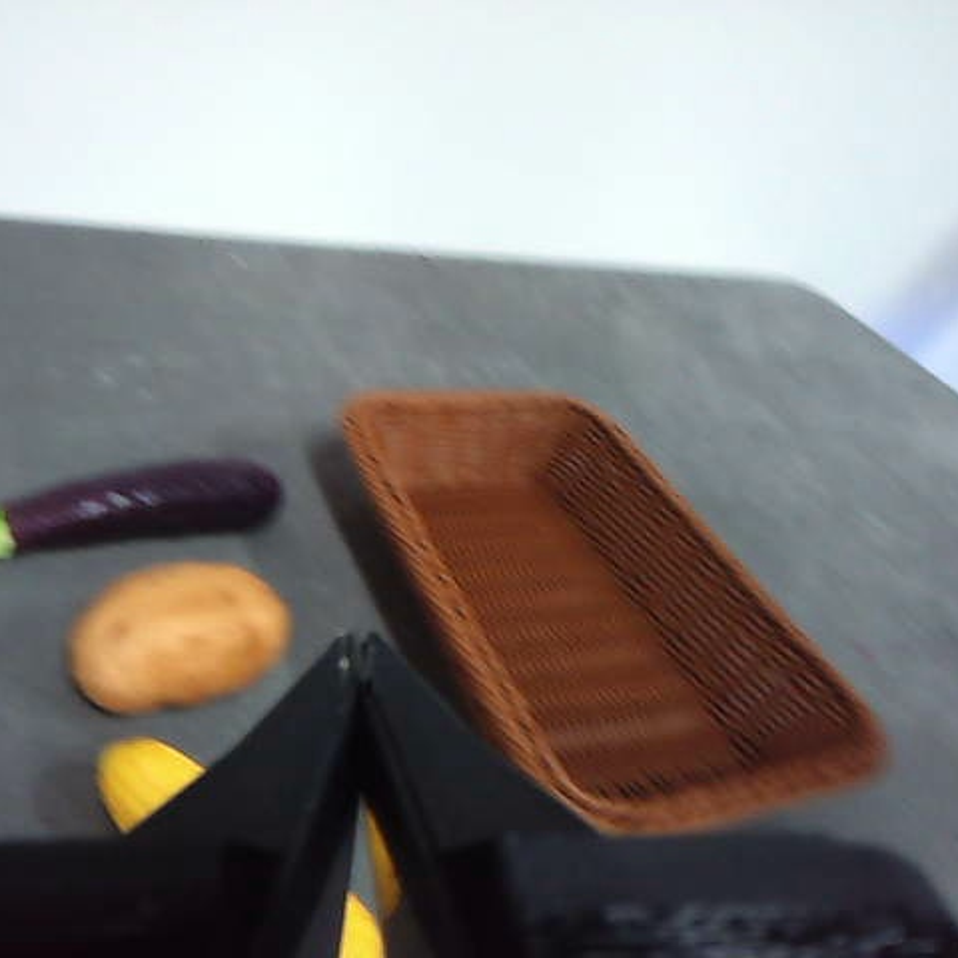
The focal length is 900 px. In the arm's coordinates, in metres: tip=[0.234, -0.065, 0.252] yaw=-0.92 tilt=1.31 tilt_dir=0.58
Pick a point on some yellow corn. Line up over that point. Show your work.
Yellow corn: at (150, 779)
Going straight down, the gripper lands: below the picture
Gap right in the picture ≈ -0.027 m
Gap up in the picture ≈ 0.118 m
Picture right, in the arm's axes = (cos(yaw), sin(yaw)) = (cos(-0.92), sin(-0.92)) = (0.606, -0.796)
Picture up, in the arm's axes = (-sin(yaw), cos(yaw)) = (0.796, 0.606)
Move = gap right × picture right + gap up × picture up = -0.027 × (0.606, -0.796) + 0.118 × (0.796, 0.606) = (0.078, 0.093) m
Target = tip + move = (0.234, -0.065) + (0.078, 0.093) = (0.312, 0.028) m
Length of the move = √(0.078² + 0.093²) = 0.121 m
Lined up before moving (within 0.02 m)? 0.121 ≥ 0.02, so no
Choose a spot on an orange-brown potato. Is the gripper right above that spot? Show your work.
Orange-brown potato: at (180, 633)
Going straight down, the gripper lands: below the picture
Gap right in the picture ≈ -0.027 m
Gap up in the picture ≈ 0.175 m
Picture right, in the arm's axes = (cos(yaw), sin(yaw)) = (cos(-0.92), sin(-0.92)) = (0.606, -0.796)
Picture up, in the arm's axes = (-sin(yaw), cos(yaw)) = (0.796, 0.606)
Move = gap right × picture right + gap up × picture up = -0.027 × (0.606, -0.796) + 0.175 × (0.796, 0.606) = (0.123, 0.128) m
Target = tip + move = (0.234, -0.065) + (0.123, 0.128) = (0.357, 0.063) m
Length of the move = √(0.123² + 0.128²) = 0.178 m
Lined up (within 0.02 m)? 0.178 ≥ 0.02, so no
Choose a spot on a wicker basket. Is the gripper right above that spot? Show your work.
Wicker basket: at (603, 599)
Going straight down, the gripper lands: below the picture
Gap right in the picture ≈ 0.210 m
Gap up in the picture ≈ 0.300 m
Picture right, in the arm's axes = (cos(yaw), sin(yaw)) = (cos(-0.92), sin(-0.92)) = (0.606, -0.796)
Picture up, in the arm's axes = (-sin(yaw), cos(yaw)) = (0.796, 0.606)
Move = gap right × picture right + gap up × picture up = 0.210 × (0.606, -0.796) + 0.300 × (0.796, 0.606) = (0.366, 0.015) m
Target = tip + move = (0.234, -0.065) + (0.366, 0.015) = (0.600, -0.050) m
Length of the move = √(0.366² + 0.015²) = 0.366 m
Lined up (within 0.02 m)? 0.366 ≥ 0.02, so no
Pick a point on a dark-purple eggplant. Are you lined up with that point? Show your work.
Dark-purple eggplant: at (112, 507)
Going straight down, the gripper lands: below the picture
Gap right in the picture ≈ -0.074 m
Gap up in the picture ≈ 0.270 m
Picture right, in the arm's axes = (cos(yaw), sin(yaw)) = (cos(-0.92), sin(-0.92)) = (0.606, -0.796)
Picture up, in the arm's axes = (-sin(yaw), cos(yaw)) = (0.796, 0.606)
Move = gap right × picture right + gap up × picture up = -0.074 × (0.606, -0.796) + 0.270 × (0.796, 0.606) = (0.170, 0.223) m
Target = tip + move = (0.234, -0.065) + (0.170, 0.223) = (0.404, 0.158) m
Length of the move = √(0.170² + 0.223²) = 0.280 m
Lined up (within 0.02 m)? 0.280 ≥ 0.02, so no
